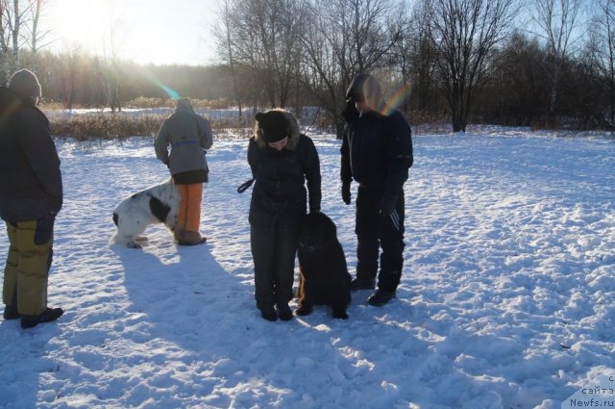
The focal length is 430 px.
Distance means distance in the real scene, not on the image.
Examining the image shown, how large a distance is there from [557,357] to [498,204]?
4.52 metres

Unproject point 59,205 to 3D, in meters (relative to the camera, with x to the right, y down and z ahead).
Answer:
(-1.95, 0.01, 3.35)

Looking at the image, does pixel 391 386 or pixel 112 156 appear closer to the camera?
pixel 391 386

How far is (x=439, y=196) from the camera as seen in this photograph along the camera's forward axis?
25.5ft

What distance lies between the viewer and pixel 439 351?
297cm

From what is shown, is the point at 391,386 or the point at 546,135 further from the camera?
the point at 546,135

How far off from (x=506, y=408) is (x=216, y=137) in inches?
671

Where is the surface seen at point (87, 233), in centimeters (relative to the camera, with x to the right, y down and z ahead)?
(-308, 40, 598)

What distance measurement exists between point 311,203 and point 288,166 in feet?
1.19

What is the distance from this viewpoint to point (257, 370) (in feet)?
9.38

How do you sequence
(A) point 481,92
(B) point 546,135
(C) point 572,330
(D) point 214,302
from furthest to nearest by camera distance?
(A) point 481,92 → (B) point 546,135 → (D) point 214,302 → (C) point 572,330

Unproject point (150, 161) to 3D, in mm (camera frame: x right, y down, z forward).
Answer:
(-4604, -1267, 12484)

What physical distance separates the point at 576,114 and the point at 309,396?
85.1 feet

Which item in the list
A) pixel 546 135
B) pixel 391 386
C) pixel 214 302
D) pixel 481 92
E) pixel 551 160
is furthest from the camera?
pixel 481 92

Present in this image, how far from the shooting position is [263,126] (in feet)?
10.3

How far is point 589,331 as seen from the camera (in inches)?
125

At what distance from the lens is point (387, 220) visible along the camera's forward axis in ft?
11.6

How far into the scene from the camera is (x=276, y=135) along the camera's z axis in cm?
312

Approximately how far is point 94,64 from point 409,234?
122ft

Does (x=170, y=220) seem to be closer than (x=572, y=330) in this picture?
No

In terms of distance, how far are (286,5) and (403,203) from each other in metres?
19.5

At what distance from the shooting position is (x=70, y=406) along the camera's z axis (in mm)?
2541

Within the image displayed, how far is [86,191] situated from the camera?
8750mm
